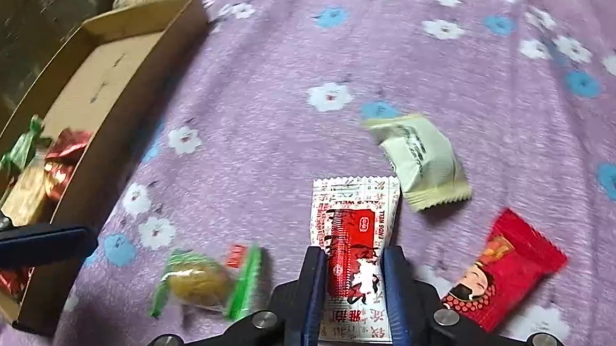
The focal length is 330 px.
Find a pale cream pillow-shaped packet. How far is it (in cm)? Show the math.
Pixel: (430, 174)
Edge pixels: (394, 172), (449, 141)
Size in the image = √((449 - 394)² + (172 - 141)²) = 63 px
Physical size ≈ 2.7 cm
Distance = focal length × physical size / size in the image = 330 × 2.7 / 63 = 14.1 cm
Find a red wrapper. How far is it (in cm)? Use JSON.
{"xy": [519, 256], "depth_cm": 10.3}
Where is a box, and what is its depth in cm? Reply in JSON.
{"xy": [101, 85], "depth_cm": 24.4}
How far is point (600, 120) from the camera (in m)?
0.14
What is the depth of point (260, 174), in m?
0.16
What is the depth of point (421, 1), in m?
0.22
